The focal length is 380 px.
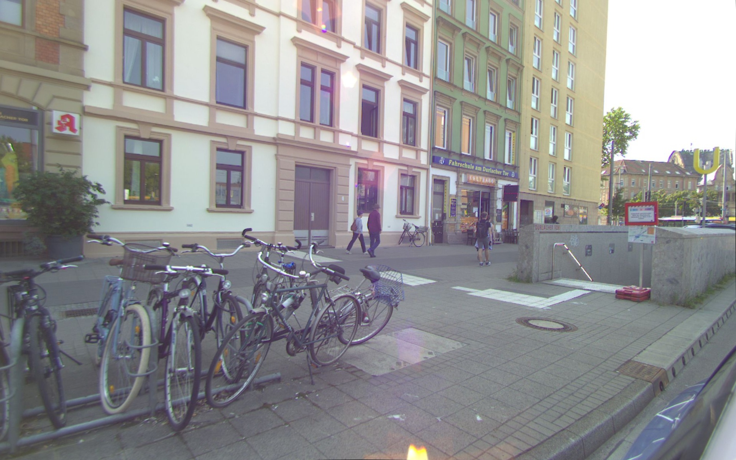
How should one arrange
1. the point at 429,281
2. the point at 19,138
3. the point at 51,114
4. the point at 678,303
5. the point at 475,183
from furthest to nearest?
the point at 475,183, the point at 19,138, the point at 51,114, the point at 429,281, the point at 678,303

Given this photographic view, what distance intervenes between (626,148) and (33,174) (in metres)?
58.2

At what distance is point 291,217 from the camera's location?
14028 mm

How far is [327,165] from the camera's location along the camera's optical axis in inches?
597

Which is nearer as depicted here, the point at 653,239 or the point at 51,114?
the point at 653,239

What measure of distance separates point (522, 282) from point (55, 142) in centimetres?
1183

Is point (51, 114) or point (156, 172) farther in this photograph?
point (156, 172)

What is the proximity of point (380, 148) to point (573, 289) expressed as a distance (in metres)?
11.0

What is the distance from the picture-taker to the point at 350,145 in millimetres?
15736

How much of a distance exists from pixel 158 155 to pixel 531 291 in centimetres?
1076

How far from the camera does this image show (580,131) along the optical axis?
3129 centimetres

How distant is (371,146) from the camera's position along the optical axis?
55.2 ft

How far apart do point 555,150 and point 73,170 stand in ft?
96.8

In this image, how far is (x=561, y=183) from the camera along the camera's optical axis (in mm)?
29234

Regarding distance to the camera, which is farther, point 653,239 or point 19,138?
point 19,138

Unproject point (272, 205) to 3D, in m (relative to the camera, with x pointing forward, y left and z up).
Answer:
(13.75, 3.27, 0.70)

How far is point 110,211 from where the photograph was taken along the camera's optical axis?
34.6 ft

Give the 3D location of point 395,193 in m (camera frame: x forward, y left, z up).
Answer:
(17.75, -1.49, 1.47)

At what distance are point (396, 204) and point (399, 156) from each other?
2179 mm

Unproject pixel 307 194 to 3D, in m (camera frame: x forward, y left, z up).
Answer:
(14.82, 2.18, 1.15)

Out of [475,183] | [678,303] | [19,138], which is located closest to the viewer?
[678,303]

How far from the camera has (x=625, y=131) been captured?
4873cm

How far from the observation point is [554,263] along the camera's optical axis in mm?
9283
